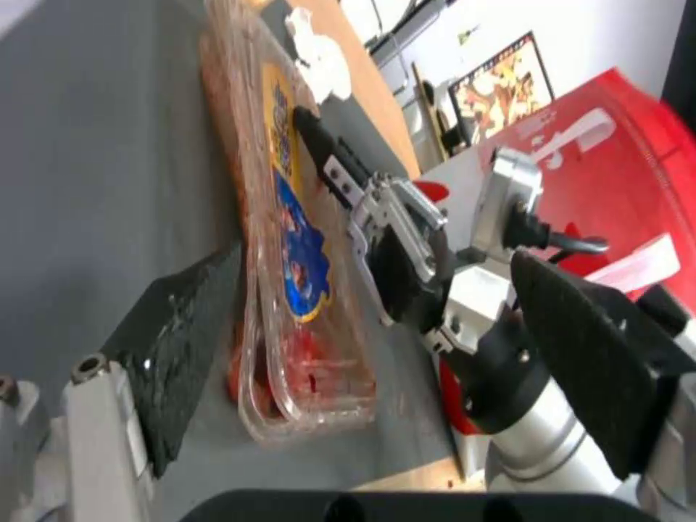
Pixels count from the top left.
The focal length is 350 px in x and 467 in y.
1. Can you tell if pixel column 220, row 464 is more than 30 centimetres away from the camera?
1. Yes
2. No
2.
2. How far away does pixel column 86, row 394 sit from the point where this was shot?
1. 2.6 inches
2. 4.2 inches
1.
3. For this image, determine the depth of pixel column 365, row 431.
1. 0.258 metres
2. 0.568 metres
1.
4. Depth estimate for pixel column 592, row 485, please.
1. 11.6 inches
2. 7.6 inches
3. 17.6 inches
2.
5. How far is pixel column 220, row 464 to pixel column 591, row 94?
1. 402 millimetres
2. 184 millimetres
1.
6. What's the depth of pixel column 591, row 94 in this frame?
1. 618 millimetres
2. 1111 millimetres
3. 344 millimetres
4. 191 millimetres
3.
